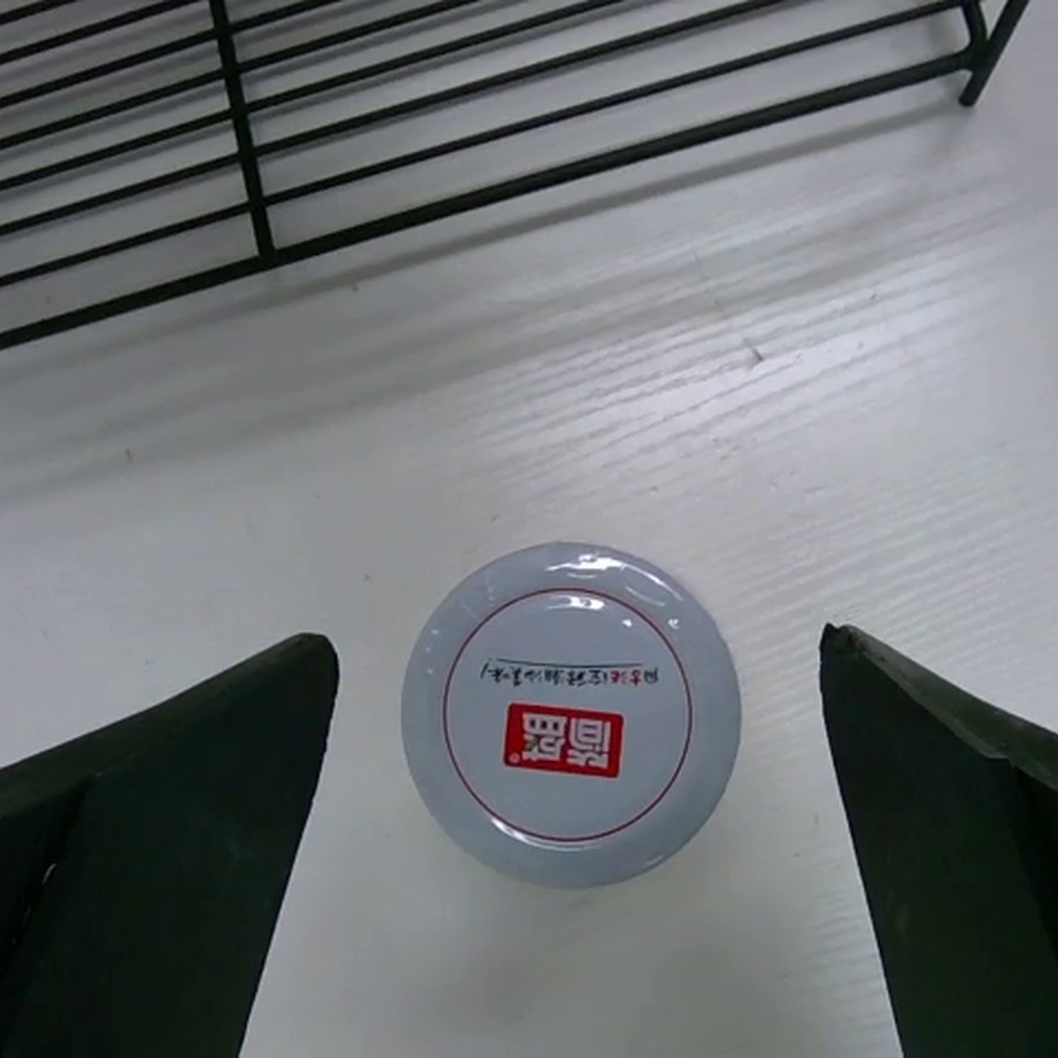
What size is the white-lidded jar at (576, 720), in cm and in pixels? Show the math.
Physical size ≈ 6.0 cm
Endpoints: (450, 594), (690, 834)
Size in pixels = √((690 − 450)² + (834 − 594)²) = 339 px
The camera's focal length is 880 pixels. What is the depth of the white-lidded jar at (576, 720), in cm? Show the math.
Depth = focal length × physical size ÷ size in pixels = 880 × 6.0 ÷ 339 = 15.6 cm
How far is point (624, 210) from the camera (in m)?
0.258
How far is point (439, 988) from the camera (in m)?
0.242
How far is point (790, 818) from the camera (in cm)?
23.8
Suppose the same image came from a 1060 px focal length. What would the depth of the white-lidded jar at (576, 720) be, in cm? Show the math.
Depth = focal length × physical size ÷ size in pixels = 1060 × 6.0 ÷ 339 = 18.8 cm
